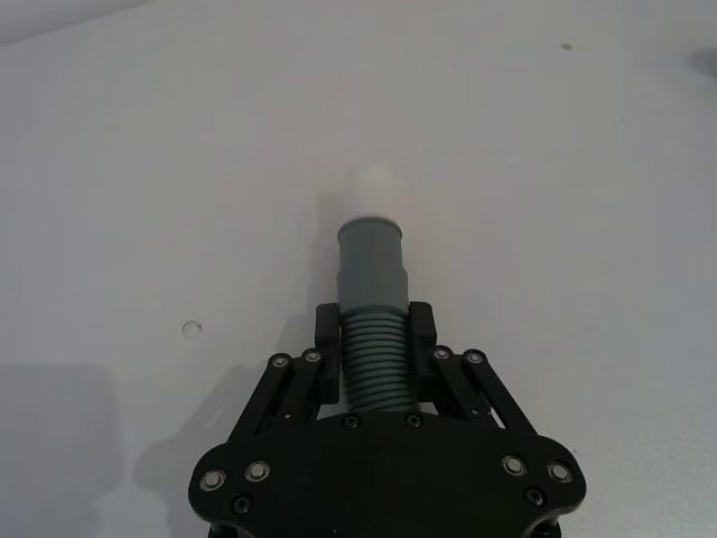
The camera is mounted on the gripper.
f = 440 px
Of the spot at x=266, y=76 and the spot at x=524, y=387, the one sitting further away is the spot at x=266, y=76.
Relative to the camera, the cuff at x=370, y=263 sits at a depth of 17.2 centimeters.
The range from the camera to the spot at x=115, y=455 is 17.2 centimeters.
